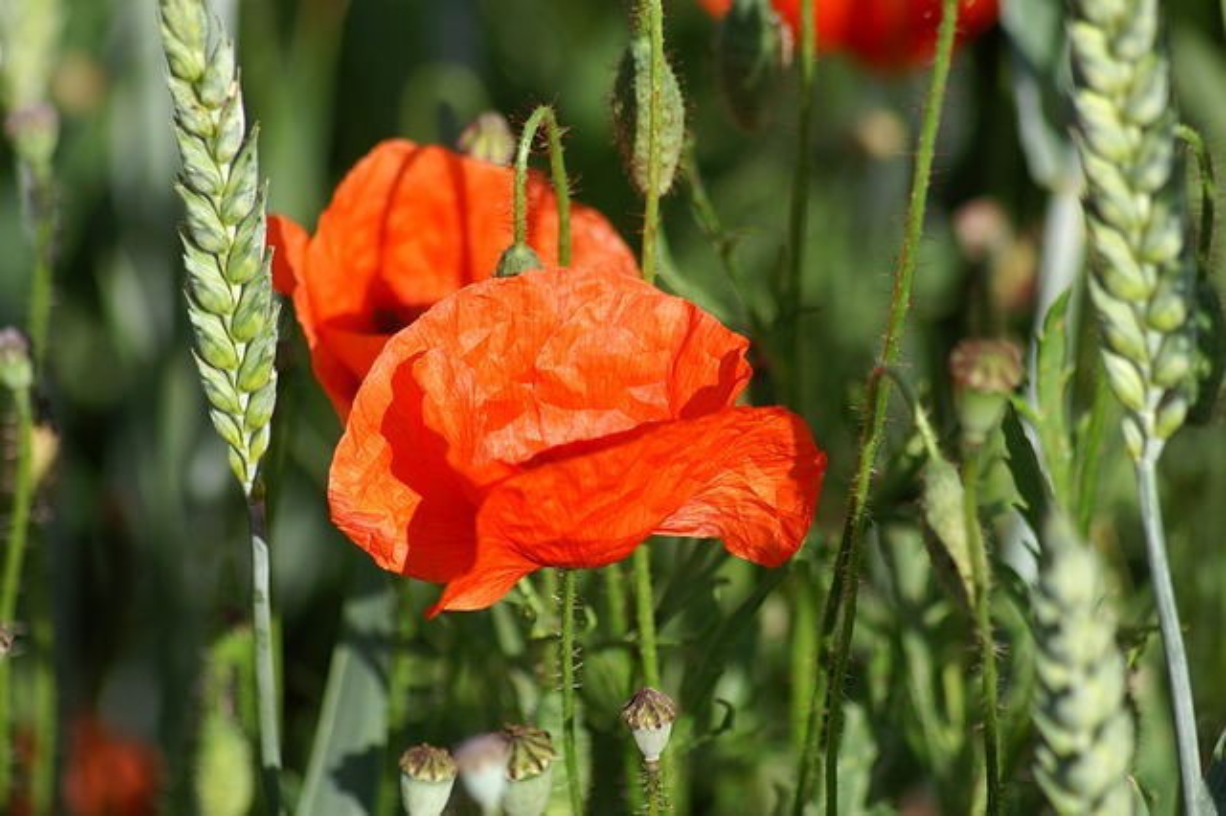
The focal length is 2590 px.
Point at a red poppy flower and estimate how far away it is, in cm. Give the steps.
Pixel: (562, 439)
Opposite edges: (340, 447), (803, 428)
Apparent span = √((803 − 340)² + (447 − 428)²) = 463 px
True span ≈ 6.5 cm
Distance from the camera = focal length × true span ÷ apparent span = 2590 × 6.5 ÷ 463 = 36.4 cm
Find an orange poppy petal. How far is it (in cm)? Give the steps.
Pixel: (650, 497)
Opposite edges: (443, 592), (822, 454)
Apparent span = √((822 − 443)² + (592 − 454)²) = 403 px
True span ≈ 5.5 cm
Distance from the camera = focal length × true span ÷ apparent span = 2590 × 5.5 ÷ 403 = 35.3 cm
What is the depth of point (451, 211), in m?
0.420
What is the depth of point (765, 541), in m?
0.372
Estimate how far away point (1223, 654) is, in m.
0.496
